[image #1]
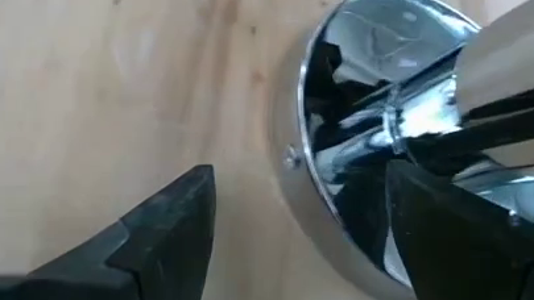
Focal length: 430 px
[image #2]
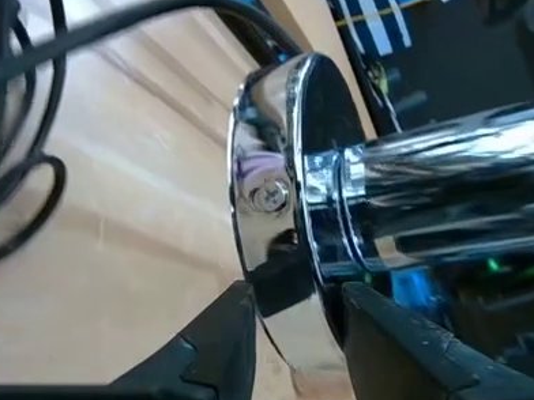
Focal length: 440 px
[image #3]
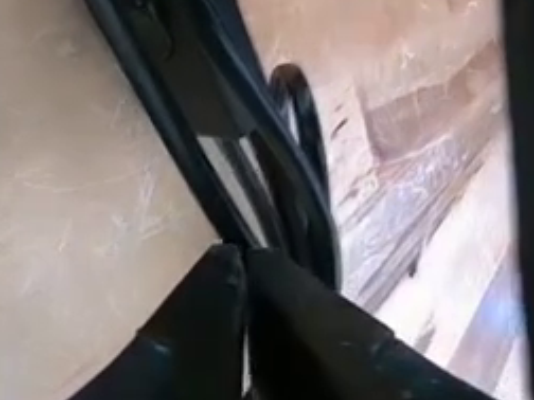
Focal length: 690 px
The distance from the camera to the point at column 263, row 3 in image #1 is 13 cm.
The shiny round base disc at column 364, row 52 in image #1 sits 13 cm from the camera.
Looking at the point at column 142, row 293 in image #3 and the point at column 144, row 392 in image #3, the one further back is the point at column 142, row 293 in image #3.
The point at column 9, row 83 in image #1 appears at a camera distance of 10 cm.
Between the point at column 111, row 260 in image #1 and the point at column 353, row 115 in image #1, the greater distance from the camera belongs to the point at column 353, row 115 in image #1.
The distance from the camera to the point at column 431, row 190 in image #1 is 9 cm.
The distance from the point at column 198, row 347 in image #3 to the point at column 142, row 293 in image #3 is 8 cm.
